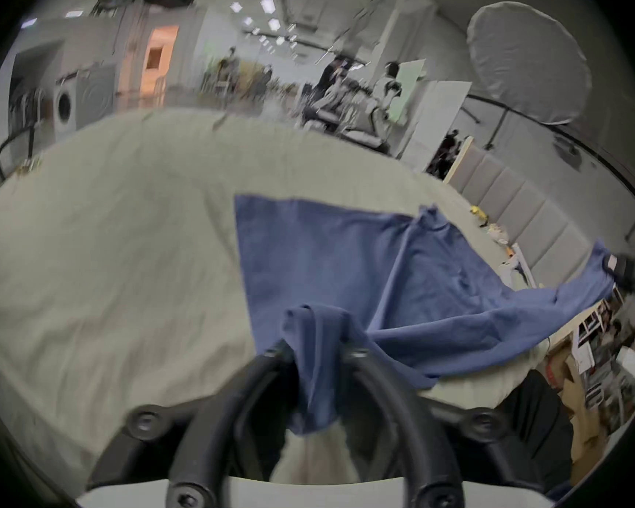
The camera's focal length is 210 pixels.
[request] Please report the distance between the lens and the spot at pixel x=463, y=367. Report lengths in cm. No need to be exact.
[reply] 17 centimeters
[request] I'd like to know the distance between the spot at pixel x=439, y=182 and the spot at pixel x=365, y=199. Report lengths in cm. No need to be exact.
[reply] 94 centimeters
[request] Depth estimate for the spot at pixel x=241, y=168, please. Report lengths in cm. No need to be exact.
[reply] 38 centimeters
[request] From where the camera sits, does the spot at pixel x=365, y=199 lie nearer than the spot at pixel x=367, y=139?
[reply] yes
